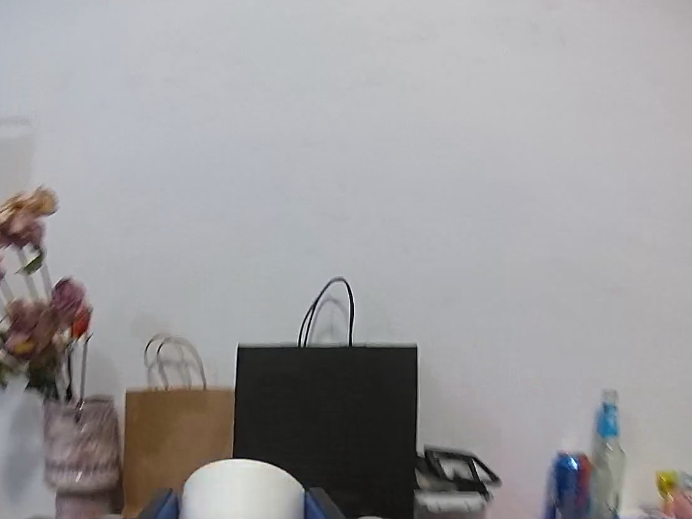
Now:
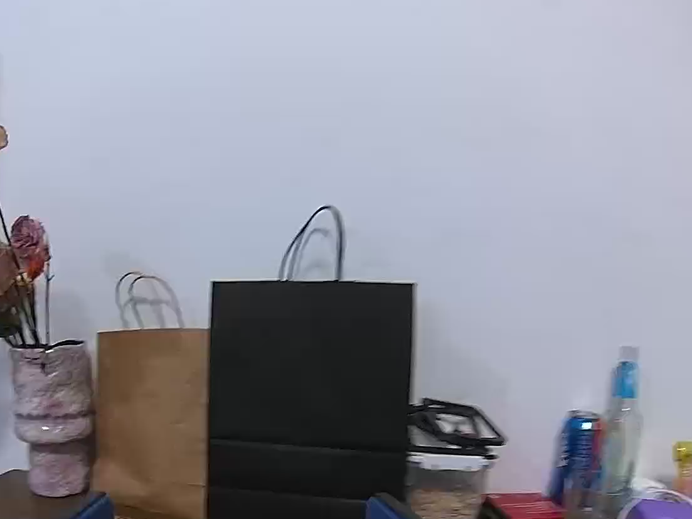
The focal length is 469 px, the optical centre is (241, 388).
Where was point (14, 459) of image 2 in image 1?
[36, 507]
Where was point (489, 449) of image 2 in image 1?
[486, 490]
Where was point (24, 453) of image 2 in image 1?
[51, 501]
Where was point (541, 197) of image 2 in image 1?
[528, 262]
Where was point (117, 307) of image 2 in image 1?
[145, 367]
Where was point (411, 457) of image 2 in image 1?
[418, 501]
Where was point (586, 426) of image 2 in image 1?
[573, 464]
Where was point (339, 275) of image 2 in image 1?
[351, 340]
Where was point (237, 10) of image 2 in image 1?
[256, 91]
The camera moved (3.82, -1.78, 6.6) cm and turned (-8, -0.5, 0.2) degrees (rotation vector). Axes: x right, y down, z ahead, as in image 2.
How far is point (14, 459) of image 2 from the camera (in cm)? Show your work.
Match in image 1: (36, 507)
Lens distortion: too large to triangulate
Depth ~ 85.7 cm
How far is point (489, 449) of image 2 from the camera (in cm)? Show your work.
Match in image 1: (486, 490)
Lens distortion: too large to triangulate
Depth ~ 51.6 cm
